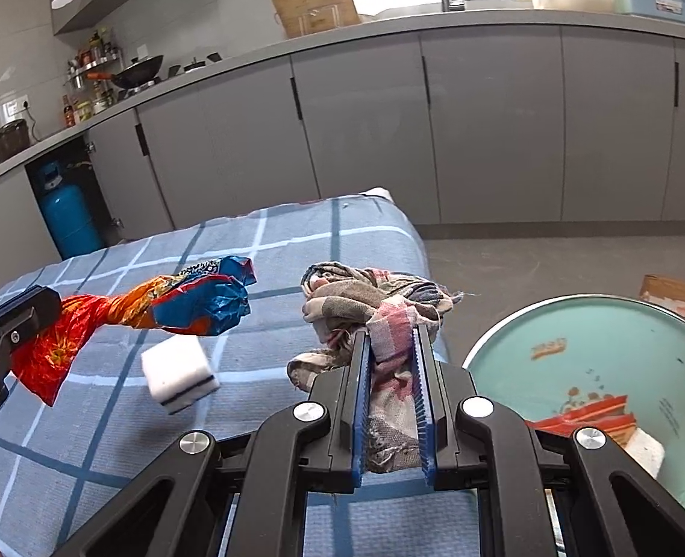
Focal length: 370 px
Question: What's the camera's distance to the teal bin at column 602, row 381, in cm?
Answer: 28.9

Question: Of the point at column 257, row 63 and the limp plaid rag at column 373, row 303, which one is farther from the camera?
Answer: point at column 257, row 63

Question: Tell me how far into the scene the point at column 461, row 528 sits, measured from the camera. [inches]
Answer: 5.9

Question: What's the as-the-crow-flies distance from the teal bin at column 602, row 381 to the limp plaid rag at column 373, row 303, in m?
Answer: 0.301

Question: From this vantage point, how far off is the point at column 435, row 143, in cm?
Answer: 107.6

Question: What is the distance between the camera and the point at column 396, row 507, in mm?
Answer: 168

